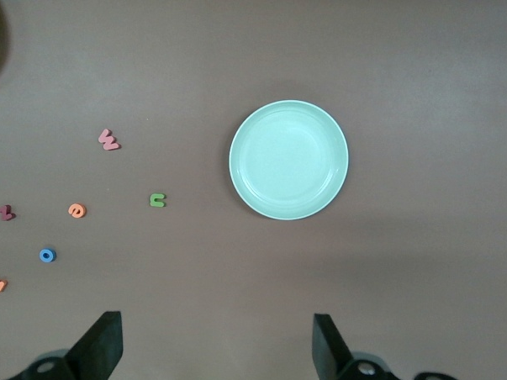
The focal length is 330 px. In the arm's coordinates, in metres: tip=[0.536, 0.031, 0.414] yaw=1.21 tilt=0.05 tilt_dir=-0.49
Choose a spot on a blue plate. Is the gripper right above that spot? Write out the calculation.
Blue plate: at (288, 149)
Where the gripper would land: (234, 197)
Offset right in the image ≈ 0.094 m
Offset up in the image ≈ 0.083 m
Image right, in the arm's axes = (cos(yaw), sin(yaw)) = (cos(1.21), sin(1.21)) = (0.353, 0.936)
Image up, in the arm's axes = (-sin(yaw), cos(yaw)) = (-0.936, 0.353)
Move = offset right × image right + offset up × image up = 0.094 × (0.353, 0.936) + 0.083 × (-0.936, 0.353) = (-0.045, 0.117) m
New position = tip + move = (0.536, 0.031) + (-0.045, 0.117) = (0.491, 0.148) m
Length of the move = √((-0.045)² + 0.117²) = 0.125 m
Lined up (within 0.02 m)? 0.125 ≥ 0.02, so no
